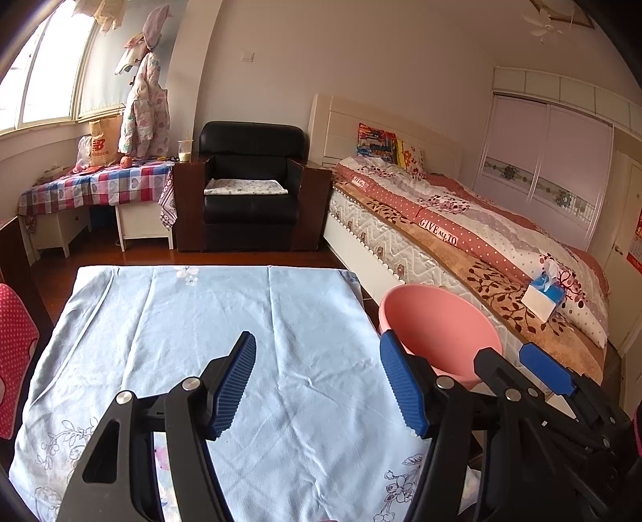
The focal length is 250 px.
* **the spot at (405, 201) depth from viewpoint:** 0.987 m
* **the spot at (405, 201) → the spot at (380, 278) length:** 0.353 m
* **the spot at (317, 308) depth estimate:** 0.396 m
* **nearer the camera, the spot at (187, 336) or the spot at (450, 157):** The spot at (187, 336)
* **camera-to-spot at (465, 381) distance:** 0.254 m
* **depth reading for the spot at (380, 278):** 1.064 m
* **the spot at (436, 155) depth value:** 2.192 m
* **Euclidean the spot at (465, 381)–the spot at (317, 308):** 0.249 m
